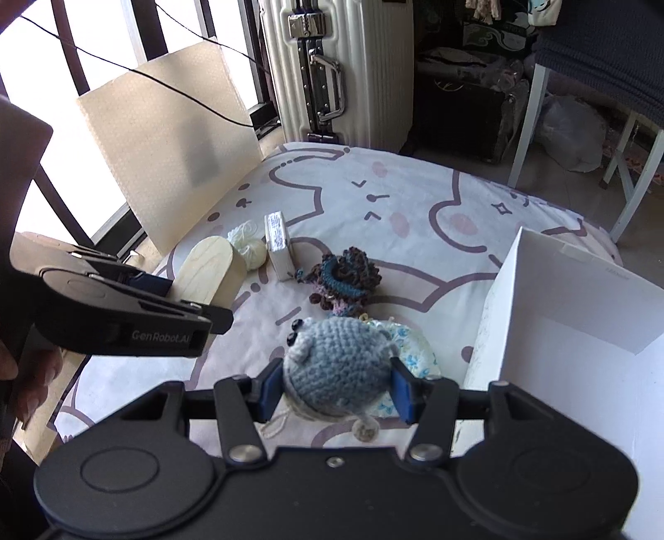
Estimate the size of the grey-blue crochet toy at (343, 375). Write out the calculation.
Physical size ≈ 4.3 cm
Opposite edges: (284, 360), (388, 387)
Apparent size = √((388 - 284)² + (387 - 360)²) = 107 px
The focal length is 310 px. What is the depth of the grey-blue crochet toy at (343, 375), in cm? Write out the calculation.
Depth = focal length × physical size / apparent size = 310 × 4.3 / 107 = 12.5 cm
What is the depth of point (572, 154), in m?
0.766
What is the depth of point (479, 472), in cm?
4.7
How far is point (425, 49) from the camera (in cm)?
86.9
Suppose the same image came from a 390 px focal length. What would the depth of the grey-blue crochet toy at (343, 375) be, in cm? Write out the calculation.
Depth = focal length × physical size / apparent size = 390 × 4.3 / 107 = 15.7 cm
